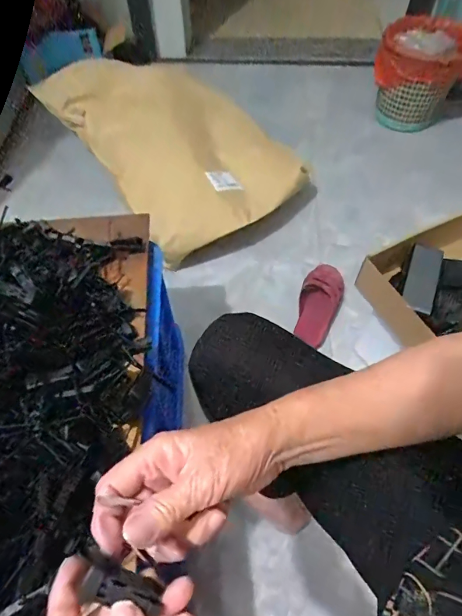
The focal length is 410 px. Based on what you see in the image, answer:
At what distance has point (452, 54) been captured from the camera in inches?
43.92

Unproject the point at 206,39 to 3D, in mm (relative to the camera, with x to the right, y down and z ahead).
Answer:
(-108, -1169, 1779)

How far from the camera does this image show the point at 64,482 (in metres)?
0.397

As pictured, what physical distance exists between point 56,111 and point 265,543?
3.632 ft

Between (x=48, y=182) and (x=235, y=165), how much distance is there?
21.06 inches

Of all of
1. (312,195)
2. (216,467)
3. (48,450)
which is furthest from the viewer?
(312,195)

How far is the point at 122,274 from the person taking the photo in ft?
1.881

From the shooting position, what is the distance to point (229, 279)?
0.982 metres

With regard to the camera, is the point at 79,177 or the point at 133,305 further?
the point at 79,177

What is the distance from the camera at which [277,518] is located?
680mm

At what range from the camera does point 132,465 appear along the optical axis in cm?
26.4

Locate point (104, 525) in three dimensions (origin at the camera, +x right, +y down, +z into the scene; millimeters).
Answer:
(-76, 131, 246)

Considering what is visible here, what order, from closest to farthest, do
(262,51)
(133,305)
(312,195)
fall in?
(133,305), (312,195), (262,51)

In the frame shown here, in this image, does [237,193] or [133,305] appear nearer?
[133,305]

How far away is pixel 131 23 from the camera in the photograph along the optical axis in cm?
133.3

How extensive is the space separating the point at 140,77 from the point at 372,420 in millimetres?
1107

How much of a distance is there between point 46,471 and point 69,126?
3.208 ft

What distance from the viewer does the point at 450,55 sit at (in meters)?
1.128

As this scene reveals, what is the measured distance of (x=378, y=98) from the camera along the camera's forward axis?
1382 millimetres

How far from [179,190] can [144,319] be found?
0.540 m

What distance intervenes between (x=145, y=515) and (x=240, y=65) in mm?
1942

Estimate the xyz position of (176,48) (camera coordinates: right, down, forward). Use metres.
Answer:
(-0.223, -1.062, 1.669)

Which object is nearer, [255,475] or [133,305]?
[255,475]
